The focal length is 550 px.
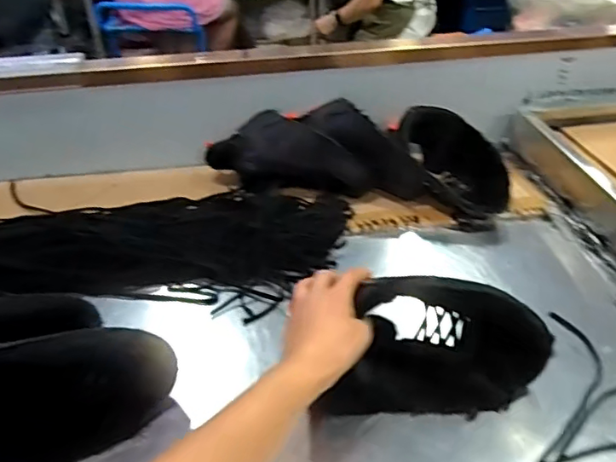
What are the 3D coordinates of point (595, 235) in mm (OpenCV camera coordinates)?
(385, 5, 719)

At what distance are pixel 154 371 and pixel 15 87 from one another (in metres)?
0.550

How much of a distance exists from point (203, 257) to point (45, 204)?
0.281 meters

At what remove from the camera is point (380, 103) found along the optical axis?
1021 mm

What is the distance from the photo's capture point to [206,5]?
1.945 meters

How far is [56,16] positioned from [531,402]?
1964mm

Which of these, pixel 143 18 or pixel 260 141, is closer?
pixel 260 141

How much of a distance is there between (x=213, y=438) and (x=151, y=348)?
0.532 ft

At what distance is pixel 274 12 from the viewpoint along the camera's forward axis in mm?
2317

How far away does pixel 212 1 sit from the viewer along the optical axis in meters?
1.976

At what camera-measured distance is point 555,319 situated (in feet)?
2.050

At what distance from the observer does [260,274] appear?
67.7 centimetres

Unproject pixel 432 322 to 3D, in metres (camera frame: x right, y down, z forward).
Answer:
(0.131, 0.093, 0.581)

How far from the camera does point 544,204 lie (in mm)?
770

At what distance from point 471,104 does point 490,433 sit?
598mm

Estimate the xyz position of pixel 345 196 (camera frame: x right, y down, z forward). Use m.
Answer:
(0.056, -0.053, 0.804)

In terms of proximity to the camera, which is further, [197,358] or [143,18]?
[143,18]

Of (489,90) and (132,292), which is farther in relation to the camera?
(489,90)

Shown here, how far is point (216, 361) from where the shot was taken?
594mm

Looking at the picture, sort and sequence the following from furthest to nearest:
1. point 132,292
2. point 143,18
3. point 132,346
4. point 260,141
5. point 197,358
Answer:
point 143,18
point 260,141
point 132,292
point 197,358
point 132,346

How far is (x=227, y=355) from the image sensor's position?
60.4 cm

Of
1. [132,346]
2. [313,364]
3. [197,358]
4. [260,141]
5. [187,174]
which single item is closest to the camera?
[313,364]

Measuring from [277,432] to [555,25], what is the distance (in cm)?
195.3
